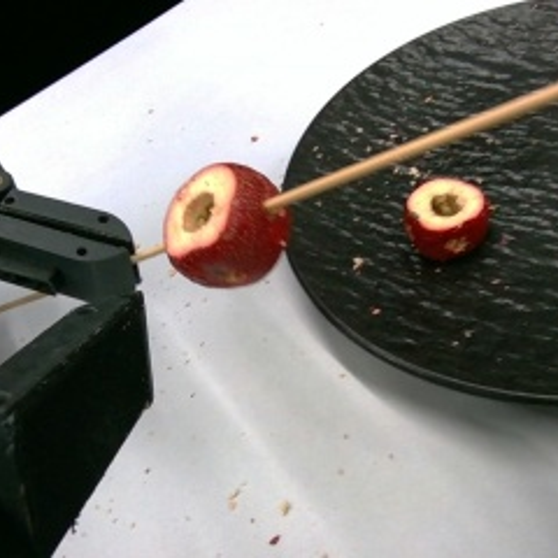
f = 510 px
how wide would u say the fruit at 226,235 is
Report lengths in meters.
0.030 meters, roughly.

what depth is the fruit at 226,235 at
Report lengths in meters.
It's 0.114 meters away.

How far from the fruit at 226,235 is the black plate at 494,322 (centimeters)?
It's about 9.0 centimeters.

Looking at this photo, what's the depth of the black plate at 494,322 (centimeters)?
15.8 centimeters or so.

